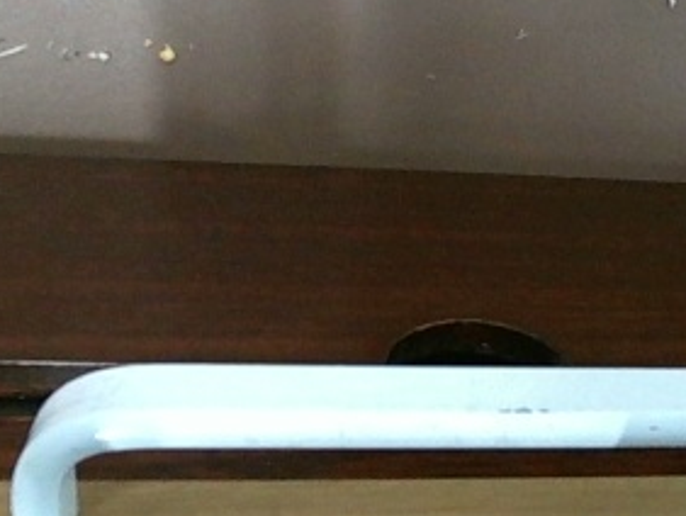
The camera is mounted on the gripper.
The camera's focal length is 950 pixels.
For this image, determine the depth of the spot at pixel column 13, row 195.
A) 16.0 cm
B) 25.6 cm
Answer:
B
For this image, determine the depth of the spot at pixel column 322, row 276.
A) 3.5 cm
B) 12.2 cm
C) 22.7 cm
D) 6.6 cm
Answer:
C
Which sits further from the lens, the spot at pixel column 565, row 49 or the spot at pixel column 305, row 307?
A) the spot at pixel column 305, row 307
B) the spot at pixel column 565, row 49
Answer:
B
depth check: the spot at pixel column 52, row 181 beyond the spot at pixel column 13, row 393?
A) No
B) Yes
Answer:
B
